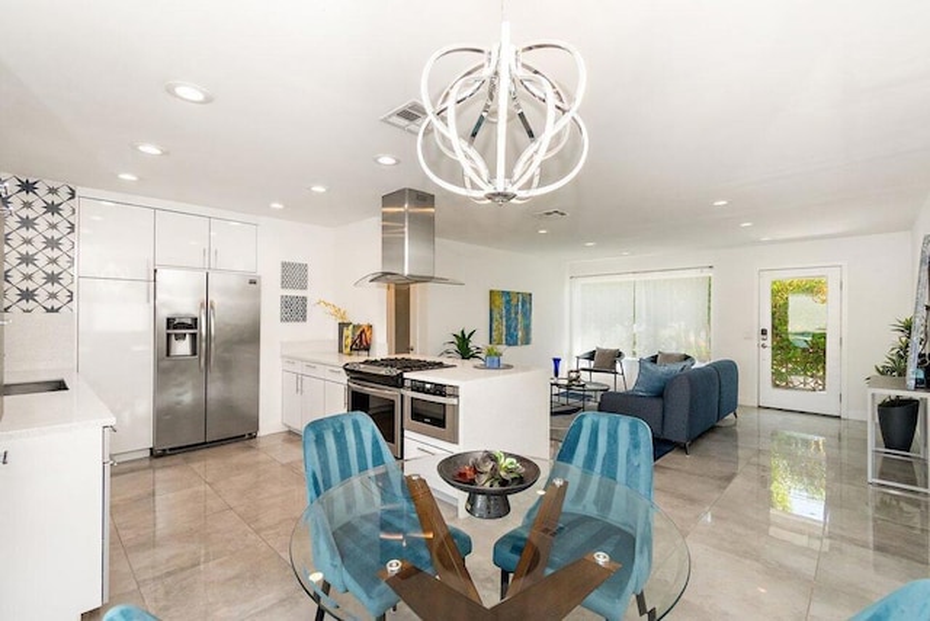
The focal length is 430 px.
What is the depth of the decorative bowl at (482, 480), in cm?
157.6
